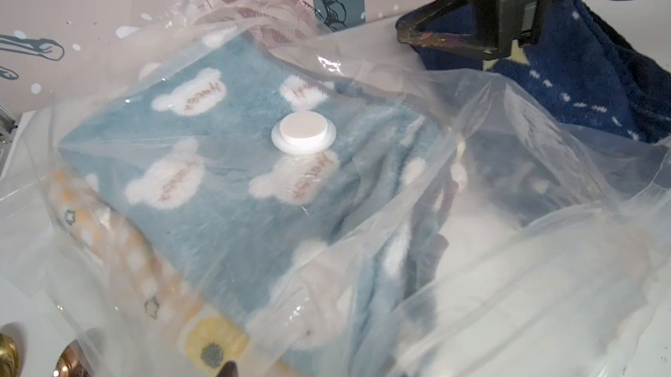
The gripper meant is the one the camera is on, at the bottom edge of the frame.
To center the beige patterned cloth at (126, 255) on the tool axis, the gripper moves 14.0 cm to the left and 7.0 cm down.
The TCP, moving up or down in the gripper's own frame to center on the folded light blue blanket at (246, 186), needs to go 2.9 cm down.
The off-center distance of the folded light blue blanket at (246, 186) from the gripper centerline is 4.8 cm to the left.
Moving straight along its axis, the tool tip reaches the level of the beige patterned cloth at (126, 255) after 14.1 cm.
